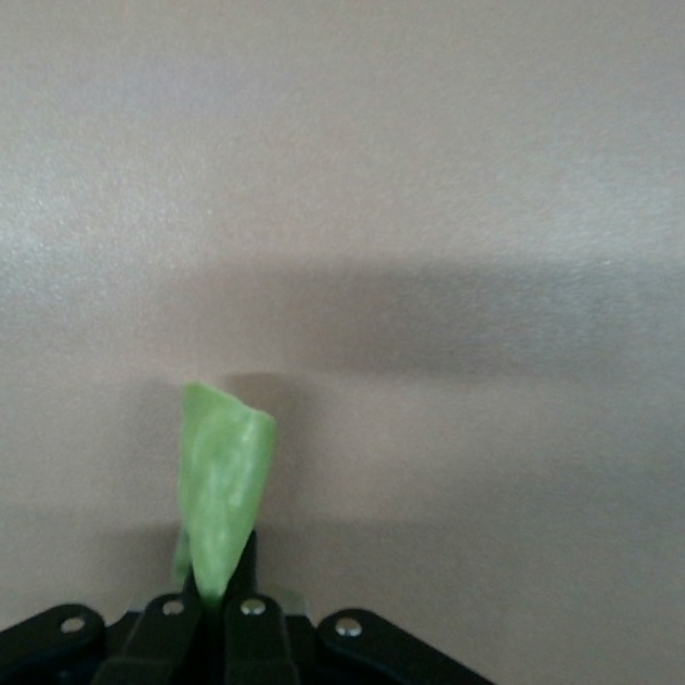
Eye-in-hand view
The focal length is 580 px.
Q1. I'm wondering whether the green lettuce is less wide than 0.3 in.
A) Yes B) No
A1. B)

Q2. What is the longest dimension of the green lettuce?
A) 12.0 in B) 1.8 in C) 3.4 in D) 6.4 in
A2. B)

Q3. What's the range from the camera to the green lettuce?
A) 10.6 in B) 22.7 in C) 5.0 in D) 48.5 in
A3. C)

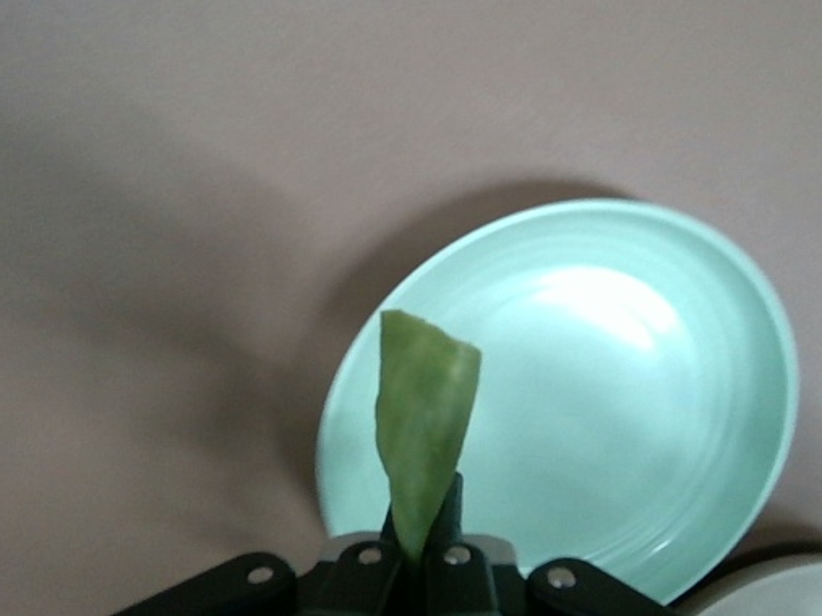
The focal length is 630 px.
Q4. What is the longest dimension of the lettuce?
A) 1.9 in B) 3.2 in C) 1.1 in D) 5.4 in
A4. A)

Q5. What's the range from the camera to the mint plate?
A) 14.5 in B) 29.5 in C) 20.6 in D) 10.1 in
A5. D)

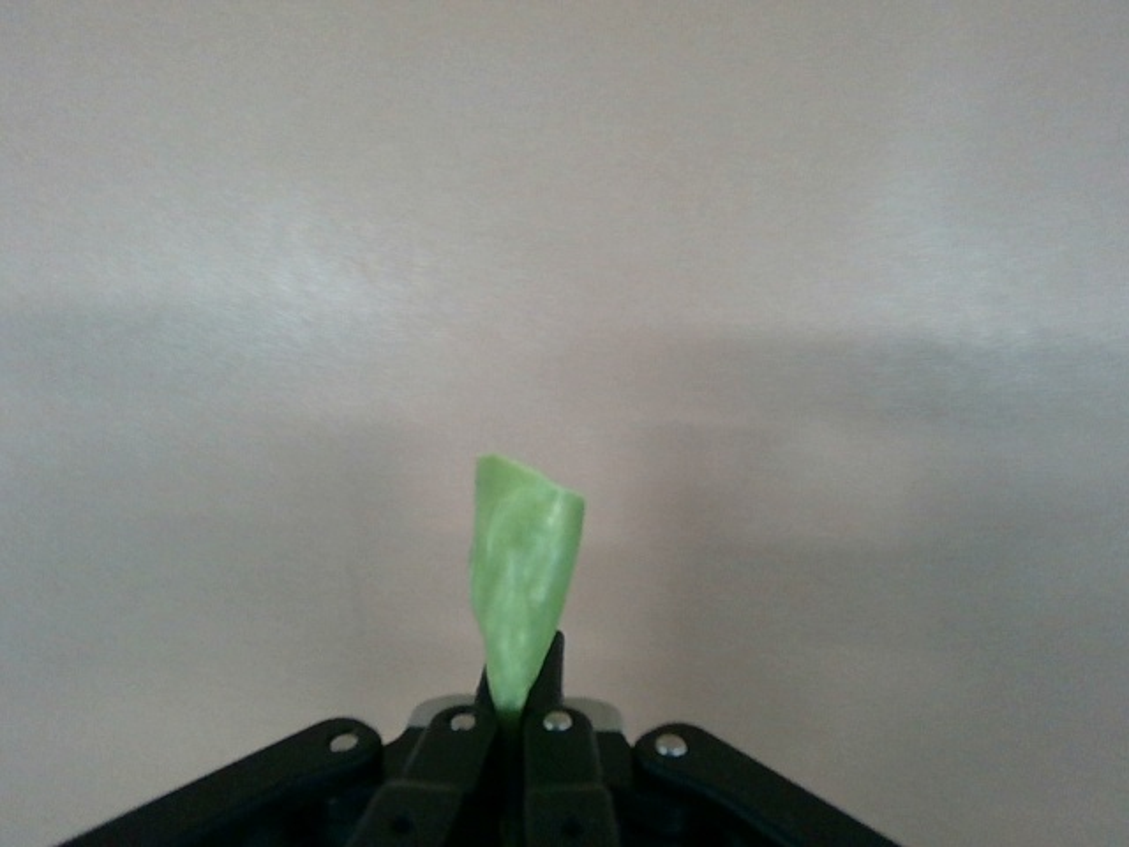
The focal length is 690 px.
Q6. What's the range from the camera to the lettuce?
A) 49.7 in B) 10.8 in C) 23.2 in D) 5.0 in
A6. D)

